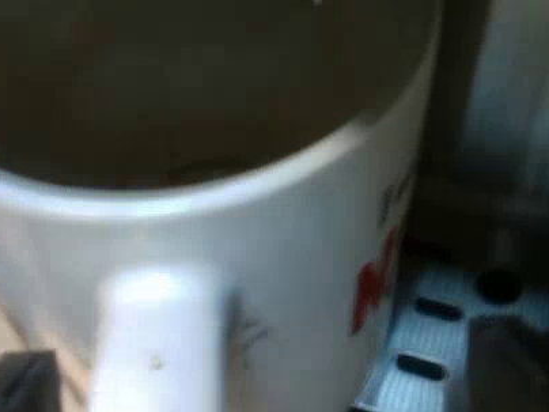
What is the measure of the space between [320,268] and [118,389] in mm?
38

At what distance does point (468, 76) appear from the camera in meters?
0.181

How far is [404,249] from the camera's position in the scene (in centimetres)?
21.2

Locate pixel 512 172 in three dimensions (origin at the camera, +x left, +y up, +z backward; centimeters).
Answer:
(-5.8, 0.8, -20.1)

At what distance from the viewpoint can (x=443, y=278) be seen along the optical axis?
0.677 ft

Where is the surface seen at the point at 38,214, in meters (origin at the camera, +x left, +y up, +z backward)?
(0.030, -0.001, -0.106)

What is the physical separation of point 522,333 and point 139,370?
0.047 meters

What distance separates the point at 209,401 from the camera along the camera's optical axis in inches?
3.85

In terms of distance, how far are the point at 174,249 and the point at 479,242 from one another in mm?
121

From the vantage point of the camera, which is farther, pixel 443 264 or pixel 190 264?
pixel 443 264

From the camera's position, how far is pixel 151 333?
0.104 metres

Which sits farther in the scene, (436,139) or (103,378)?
(436,139)

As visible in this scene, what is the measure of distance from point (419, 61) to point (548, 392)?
0.051 m

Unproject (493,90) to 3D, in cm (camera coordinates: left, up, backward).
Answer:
(-4.8, 2.5, -18.2)

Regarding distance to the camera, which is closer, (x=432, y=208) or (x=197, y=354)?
(x=197, y=354)

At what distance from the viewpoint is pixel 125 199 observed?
0.342ft

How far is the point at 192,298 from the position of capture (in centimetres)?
10.7

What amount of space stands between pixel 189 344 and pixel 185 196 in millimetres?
18

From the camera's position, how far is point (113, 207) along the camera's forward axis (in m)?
0.104

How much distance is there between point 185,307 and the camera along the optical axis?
0.106 m
